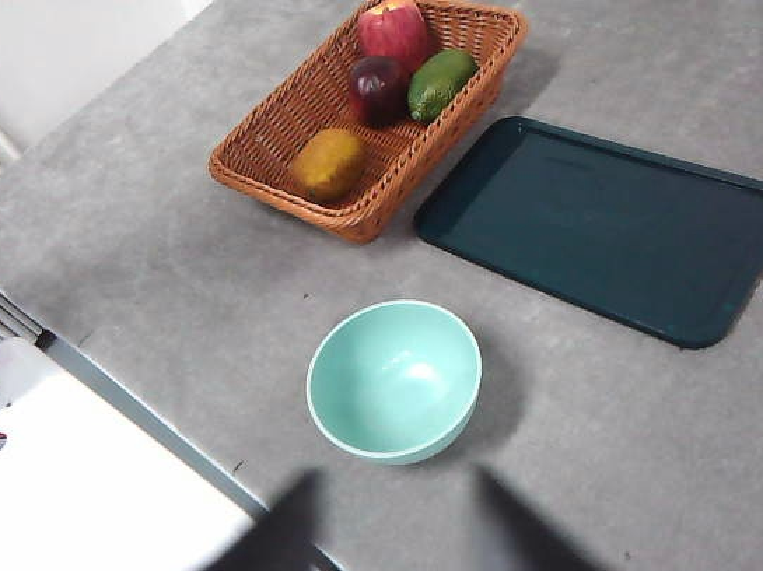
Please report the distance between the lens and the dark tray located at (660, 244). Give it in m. Depth: 0.486 m.
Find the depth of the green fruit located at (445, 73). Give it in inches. It's about 22.6 in away.
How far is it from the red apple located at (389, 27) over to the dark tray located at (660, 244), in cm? They're about 33.1 cm apart.
